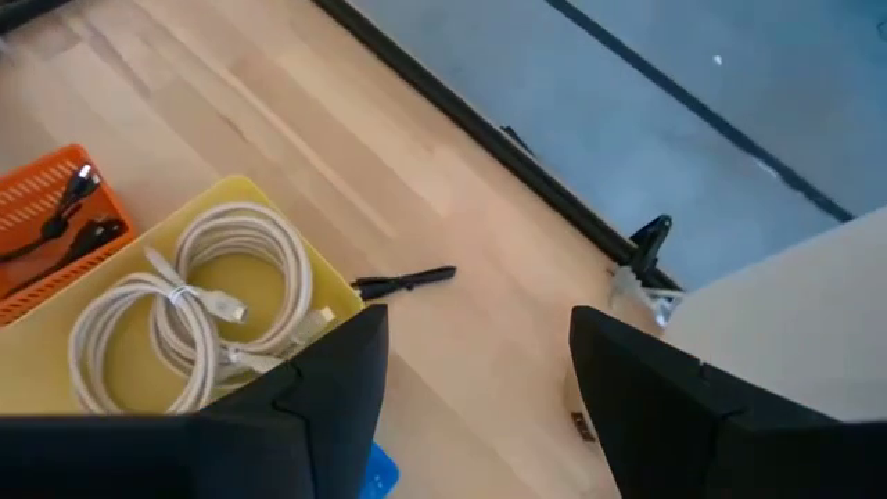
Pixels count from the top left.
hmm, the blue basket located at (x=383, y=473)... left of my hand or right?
left
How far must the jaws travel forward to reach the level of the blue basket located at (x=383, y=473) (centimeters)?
about 17.8 cm
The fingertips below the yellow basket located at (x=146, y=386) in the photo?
no
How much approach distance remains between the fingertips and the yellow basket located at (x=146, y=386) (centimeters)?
about 24.0 cm
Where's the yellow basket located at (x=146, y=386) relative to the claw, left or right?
left
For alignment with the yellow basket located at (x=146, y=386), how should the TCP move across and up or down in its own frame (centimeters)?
28.0 cm left, then 20.6 cm down
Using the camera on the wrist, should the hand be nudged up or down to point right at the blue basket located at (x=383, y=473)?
down
